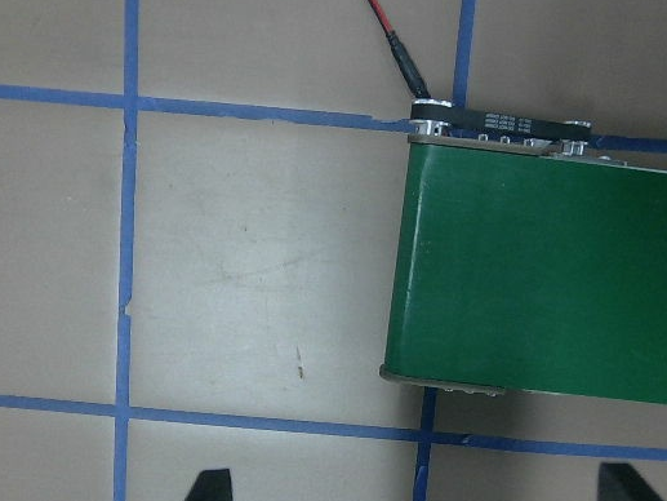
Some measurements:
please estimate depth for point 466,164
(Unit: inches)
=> About 14.5 inches.
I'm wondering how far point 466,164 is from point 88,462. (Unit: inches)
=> It comes to 14.8 inches.
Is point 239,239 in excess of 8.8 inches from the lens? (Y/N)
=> Y.
